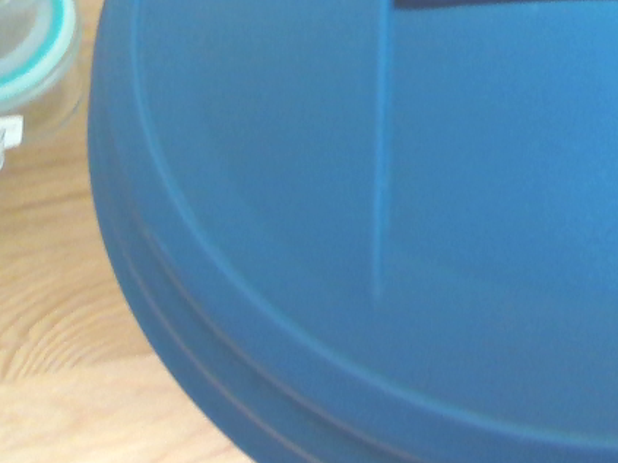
Q: distance between the point at column 16, row 281 and the point at column 21, row 219, in mm?
About 26 millimeters

Q: distance between the point at column 35, row 360 and the point at column 84, row 213, in mm?
About 61 millimeters

Q: distance between the point at column 44, row 362 and the point at column 2, row 81, in mm?
About 106 millimeters

What's the z-distance of the point at column 2, row 81 from the camera, in mm?
About 314 millimeters

how far away is the point at column 16, row 281 from the camera in this shot
(in mm)
About 354 millimeters

Depth to the point at column 19, row 34, please. (in mm)
About 322 millimeters

distance camera the point at column 35, row 360
(in mm)
About 342 millimeters

Compute the depth of the point at column 44, row 362 in camera coordinates. (in mm)
About 342 millimeters

